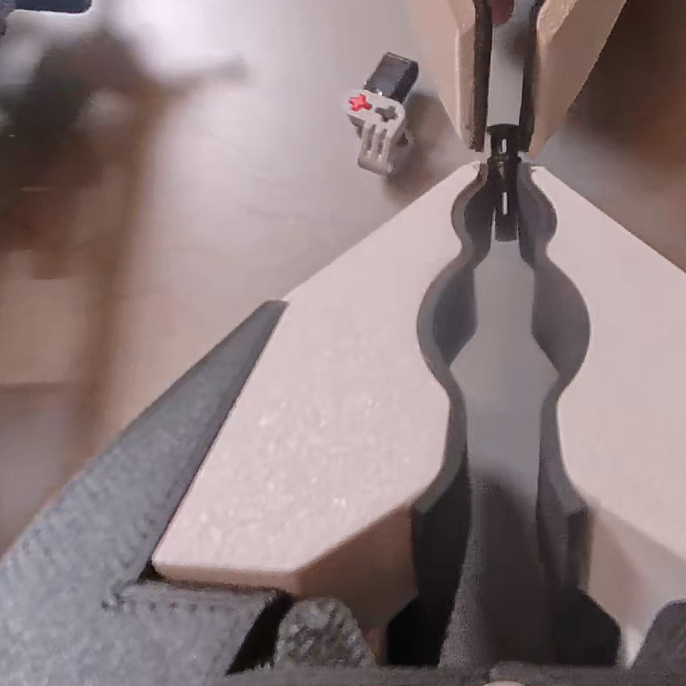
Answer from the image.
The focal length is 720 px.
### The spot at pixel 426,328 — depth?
9.3 cm

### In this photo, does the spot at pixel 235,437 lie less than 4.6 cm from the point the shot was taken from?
no

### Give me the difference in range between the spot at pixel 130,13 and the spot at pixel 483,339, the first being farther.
5.2 cm

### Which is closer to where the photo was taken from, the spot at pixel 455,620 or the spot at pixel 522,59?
the spot at pixel 455,620

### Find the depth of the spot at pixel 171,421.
8.7 cm

